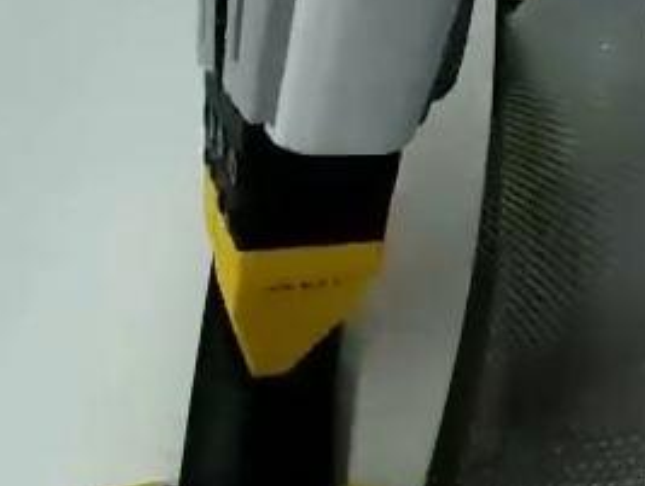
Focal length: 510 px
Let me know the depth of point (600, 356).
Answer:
Around 116 mm
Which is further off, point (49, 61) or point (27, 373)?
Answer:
Point (49, 61)
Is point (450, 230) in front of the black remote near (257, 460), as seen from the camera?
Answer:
No
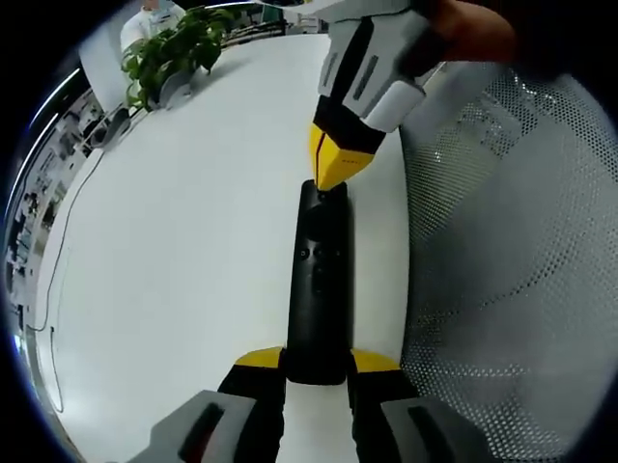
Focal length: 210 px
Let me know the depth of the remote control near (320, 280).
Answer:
Around 117 mm
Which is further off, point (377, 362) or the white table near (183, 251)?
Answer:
The white table near (183, 251)
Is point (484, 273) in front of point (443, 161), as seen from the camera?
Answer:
Yes
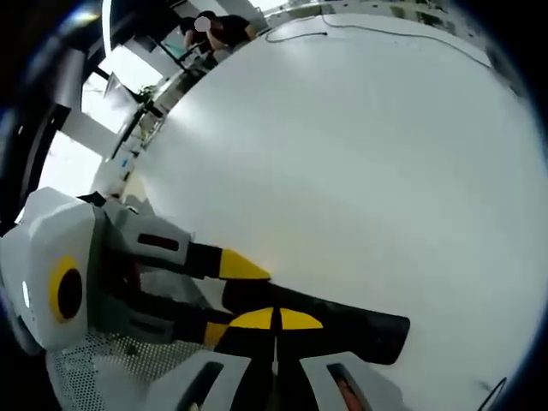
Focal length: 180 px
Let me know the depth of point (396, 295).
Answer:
Around 101 mm
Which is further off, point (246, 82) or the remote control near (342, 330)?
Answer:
Point (246, 82)
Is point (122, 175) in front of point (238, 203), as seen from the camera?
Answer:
No
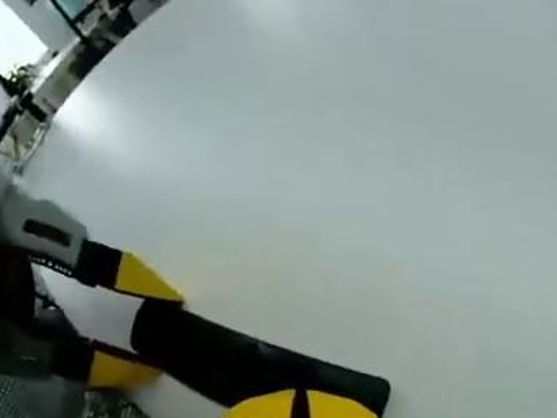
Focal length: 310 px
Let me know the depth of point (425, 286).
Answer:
Around 130 mm
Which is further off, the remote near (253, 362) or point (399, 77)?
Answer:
Point (399, 77)
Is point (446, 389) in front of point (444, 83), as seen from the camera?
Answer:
Yes
